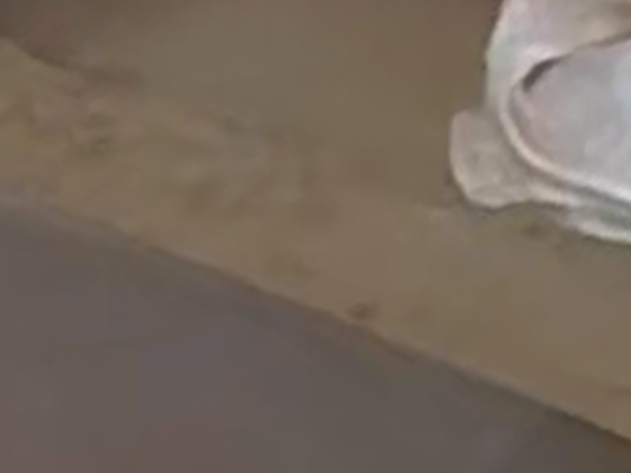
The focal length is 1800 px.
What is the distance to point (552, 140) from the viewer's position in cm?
75.2

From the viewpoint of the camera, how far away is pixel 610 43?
78.7 centimetres

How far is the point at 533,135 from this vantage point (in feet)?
2.494

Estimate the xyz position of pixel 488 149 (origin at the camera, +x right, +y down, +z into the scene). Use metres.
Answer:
(0.073, -0.037, 0.776)

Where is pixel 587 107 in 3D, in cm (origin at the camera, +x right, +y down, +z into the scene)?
(11.2, -5.3, 76.1)

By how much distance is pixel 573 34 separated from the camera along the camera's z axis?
0.784 m

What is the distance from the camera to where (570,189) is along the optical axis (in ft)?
2.416

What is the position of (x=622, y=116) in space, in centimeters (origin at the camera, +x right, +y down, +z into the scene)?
(12.4, -4.9, 75.1)

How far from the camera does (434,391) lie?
0.837 metres

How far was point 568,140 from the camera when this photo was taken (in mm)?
748

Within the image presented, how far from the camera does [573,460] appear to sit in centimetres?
83.2

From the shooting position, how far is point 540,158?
2.412ft
